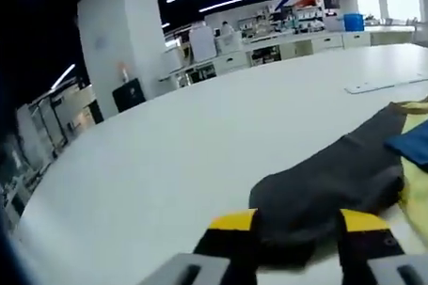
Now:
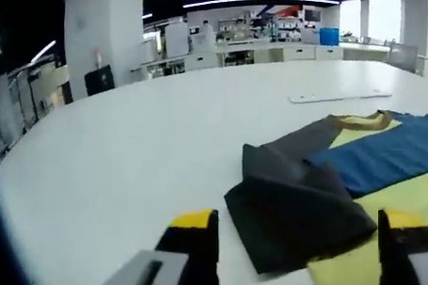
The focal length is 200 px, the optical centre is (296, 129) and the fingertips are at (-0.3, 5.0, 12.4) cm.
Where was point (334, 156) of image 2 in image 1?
[409, 139]
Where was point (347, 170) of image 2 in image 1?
[423, 150]
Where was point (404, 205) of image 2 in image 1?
out of view
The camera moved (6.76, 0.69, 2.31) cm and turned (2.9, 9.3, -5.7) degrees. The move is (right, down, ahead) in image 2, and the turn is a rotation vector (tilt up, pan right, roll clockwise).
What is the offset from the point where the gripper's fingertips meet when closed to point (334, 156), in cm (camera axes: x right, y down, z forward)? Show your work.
Same point in image 1: (409, 139)
Lens distortion: too large to triangulate
Depth ≈ 24.8 cm
Right of the camera ≈ 4.9 cm
Down from the camera ≈ 3.4 cm
Offset = (right, down, depth) − fingertips = (4.9, 3.4, 24.8) − (-0.3, 5.0, 12.4) = (5.2, -1.6, 12.4) cm
Between the fingers? no
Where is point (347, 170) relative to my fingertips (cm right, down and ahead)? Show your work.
Same point in image 1: (423, 150)
Lens distortion: too large to triangulate
Depth ≈ 22.3 cm
Right of the camera ≈ 6.0 cm
Down from the camera ≈ 4.8 cm
Offset = (right, down, depth) − fingertips = (6.0, 4.8, 22.3) − (-0.3, 5.0, 12.4) = (6.3, -0.2, 9.9) cm
Between the fingers? no
